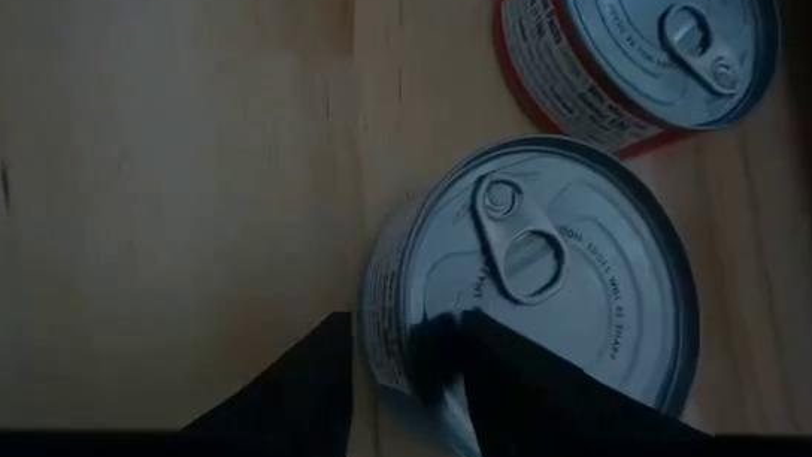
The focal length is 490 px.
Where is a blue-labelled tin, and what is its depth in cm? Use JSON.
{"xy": [536, 277], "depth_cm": 11.6}
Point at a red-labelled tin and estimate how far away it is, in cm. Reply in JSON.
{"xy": [641, 53], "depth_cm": 13.7}
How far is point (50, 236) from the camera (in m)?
0.112
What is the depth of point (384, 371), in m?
0.115
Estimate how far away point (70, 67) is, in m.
0.118
